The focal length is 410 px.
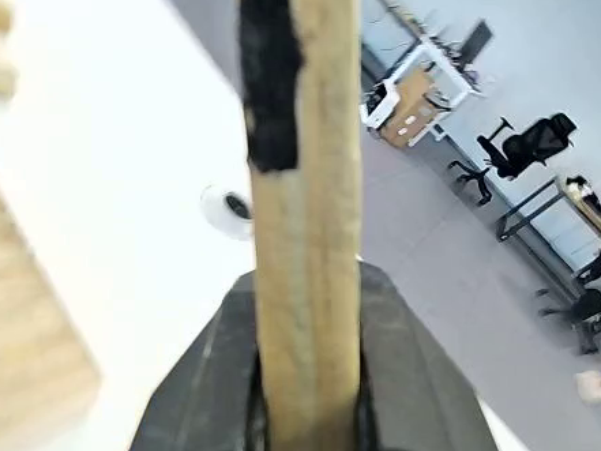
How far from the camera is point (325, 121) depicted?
0.055 meters

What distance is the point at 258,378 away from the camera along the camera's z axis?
6.4 centimetres

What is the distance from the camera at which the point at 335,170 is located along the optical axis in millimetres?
56

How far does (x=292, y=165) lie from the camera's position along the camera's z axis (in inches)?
2.18

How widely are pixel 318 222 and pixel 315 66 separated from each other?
20mm

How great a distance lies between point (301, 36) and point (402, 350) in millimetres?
48

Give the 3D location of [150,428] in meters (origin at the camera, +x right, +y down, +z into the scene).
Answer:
(-0.020, 0.028, 0.058)

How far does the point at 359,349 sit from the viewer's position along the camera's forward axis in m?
0.065

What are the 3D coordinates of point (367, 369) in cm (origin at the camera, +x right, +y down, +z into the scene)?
(1.0, 2.1, 6.1)

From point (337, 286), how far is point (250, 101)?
0.028m

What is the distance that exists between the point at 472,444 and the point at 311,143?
0.045m

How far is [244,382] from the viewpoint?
0.061 meters

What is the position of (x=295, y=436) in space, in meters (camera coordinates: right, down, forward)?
(-0.001, 0.031, 0.062)

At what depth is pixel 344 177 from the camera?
0.184ft

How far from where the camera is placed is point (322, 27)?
0.052m

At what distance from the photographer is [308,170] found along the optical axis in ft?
0.182

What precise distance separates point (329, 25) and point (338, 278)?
33 millimetres
